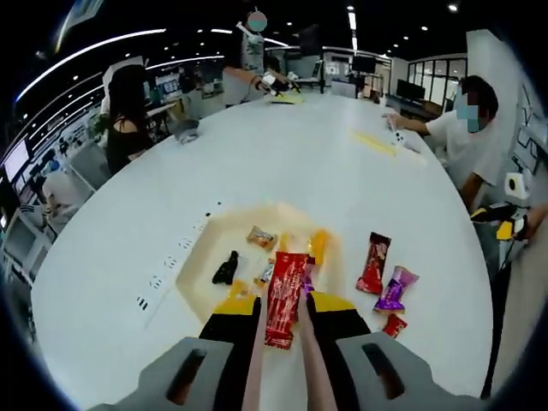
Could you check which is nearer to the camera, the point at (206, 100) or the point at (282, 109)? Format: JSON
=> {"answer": "point at (282, 109)"}
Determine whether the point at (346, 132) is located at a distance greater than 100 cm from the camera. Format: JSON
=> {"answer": false}
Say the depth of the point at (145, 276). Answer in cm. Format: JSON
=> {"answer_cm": 22.0}
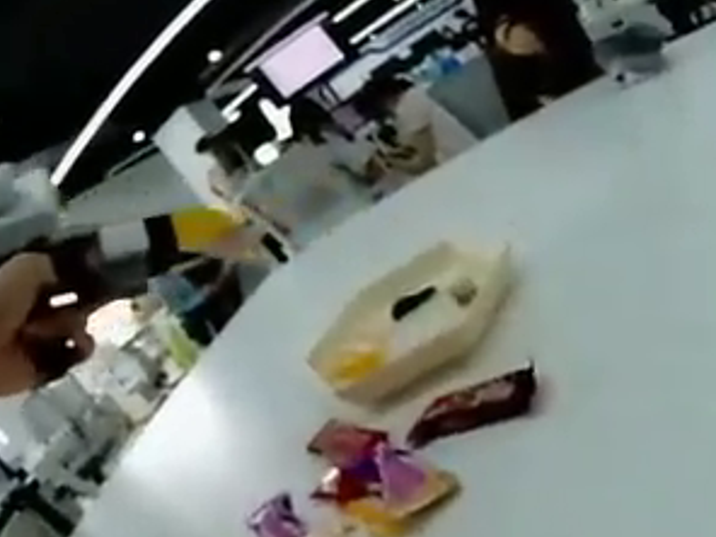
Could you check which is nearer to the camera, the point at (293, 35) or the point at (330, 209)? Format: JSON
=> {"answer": "point at (330, 209)"}
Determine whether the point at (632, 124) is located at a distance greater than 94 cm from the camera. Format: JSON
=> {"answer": false}
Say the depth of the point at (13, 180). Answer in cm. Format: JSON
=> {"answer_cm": 29.9}
